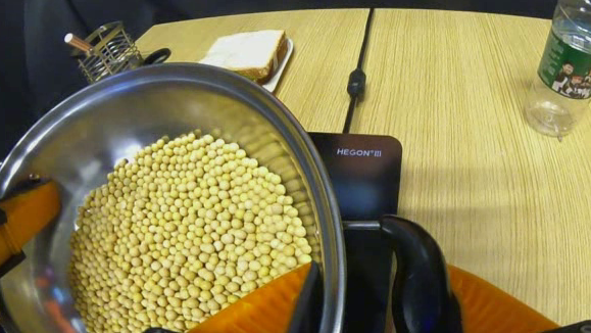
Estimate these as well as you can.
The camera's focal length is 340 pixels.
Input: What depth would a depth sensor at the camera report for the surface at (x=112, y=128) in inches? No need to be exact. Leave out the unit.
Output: 10
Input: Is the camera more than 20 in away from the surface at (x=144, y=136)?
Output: no
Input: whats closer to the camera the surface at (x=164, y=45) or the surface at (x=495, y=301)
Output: surface at (x=495, y=301)
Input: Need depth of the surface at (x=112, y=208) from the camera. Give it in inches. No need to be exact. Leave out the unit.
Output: 9
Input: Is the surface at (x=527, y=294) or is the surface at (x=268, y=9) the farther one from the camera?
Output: surface at (x=268, y=9)
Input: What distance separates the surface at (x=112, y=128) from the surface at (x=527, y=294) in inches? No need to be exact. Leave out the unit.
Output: 15
